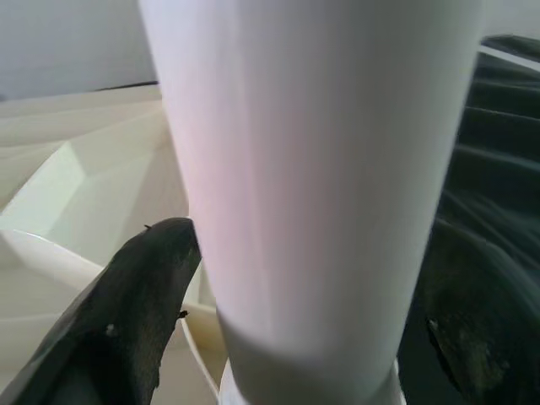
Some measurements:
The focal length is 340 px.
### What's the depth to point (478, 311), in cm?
6.6

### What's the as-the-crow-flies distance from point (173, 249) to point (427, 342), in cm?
7.0

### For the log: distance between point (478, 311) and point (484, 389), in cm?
1.4

